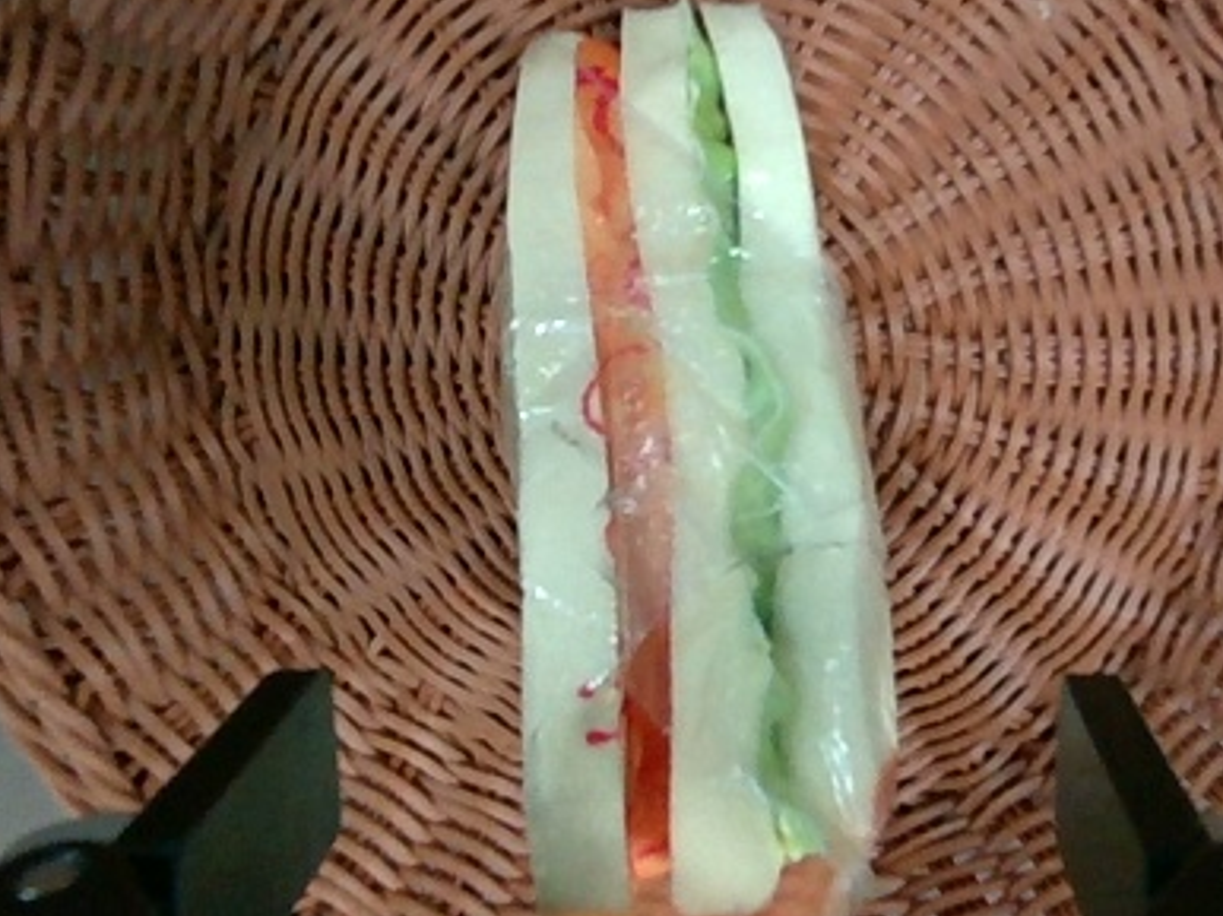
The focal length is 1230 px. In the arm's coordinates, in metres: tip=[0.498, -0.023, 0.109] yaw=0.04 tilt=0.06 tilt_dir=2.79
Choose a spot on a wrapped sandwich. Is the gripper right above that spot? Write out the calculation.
Wrapped sandwich: at (689, 537)
Where the gripper would land: (711, 672)
Gap right in the image ≈ -0.004 m
Gap up in the image ≈ 0.016 m
Image right, in the arm's axes = (cos(yaw), sin(yaw)) = (cos(0.04), sin(0.04)) = (0.999, 0.040)
Image up, in the arm's axes = (-sin(yaw), cos(yaw)) = (-0.040, 0.999)
Move = gap right · image right + gap up · image up = -0.004 · (0.999, 0.040) + 0.016 · (-0.040, 0.999) = (-0.005, 0.016) m
Goal = tip + move = (0.498, -0.023) + (-0.005, 0.016) = (0.493, -0.007) m
Distance to move = √((-0.005)² + 0.016²) = 0.017 m
Lined up (within 0.02 m)? 0.017 < 0.02, so yes
